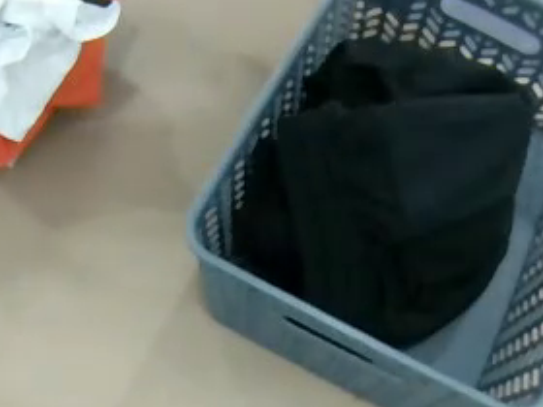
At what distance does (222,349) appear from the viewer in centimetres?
47.6

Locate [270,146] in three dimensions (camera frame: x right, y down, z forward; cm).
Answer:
(0.0, -3.5, 43.4)

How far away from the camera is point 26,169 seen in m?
0.528

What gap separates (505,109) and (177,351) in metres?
0.267

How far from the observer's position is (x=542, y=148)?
1.891 feet

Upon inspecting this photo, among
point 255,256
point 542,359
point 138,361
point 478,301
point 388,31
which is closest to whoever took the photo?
point 542,359

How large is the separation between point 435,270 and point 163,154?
0.234 meters

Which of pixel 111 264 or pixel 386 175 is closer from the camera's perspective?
pixel 386 175

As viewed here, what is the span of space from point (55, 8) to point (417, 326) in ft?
1.008

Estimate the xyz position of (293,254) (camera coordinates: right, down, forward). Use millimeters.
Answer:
(13, 30, 413)

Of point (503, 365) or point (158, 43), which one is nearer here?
point (503, 365)

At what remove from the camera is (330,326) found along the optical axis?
382mm

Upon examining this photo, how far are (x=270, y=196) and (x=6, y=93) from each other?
0.655 ft

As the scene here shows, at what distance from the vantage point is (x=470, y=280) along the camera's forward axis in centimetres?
45.0

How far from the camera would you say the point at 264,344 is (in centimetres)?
46.8

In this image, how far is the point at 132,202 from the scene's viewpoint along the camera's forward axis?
0.522m

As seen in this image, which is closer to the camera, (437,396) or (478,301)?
(437,396)

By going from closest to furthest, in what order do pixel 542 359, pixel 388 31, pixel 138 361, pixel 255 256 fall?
pixel 542 359 < pixel 255 256 < pixel 138 361 < pixel 388 31

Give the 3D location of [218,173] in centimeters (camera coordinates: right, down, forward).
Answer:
(-2.9, -1.7, 39.6)

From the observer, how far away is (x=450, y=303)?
0.447 m

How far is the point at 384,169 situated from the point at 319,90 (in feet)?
0.329

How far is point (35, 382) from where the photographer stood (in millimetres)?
453

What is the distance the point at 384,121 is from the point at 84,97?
0.249m
